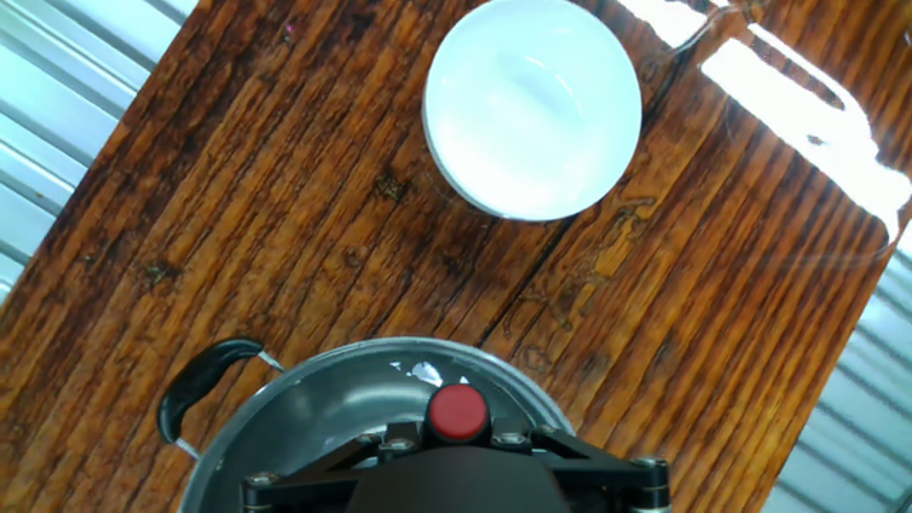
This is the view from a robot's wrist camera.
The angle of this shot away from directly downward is 11 deg.
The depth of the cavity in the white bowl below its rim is 0.06 metres.
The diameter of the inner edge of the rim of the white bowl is 0.15 metres.
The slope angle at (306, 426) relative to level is 36 deg.
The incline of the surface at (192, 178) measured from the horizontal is 0 deg.
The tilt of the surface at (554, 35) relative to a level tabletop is 64 deg.
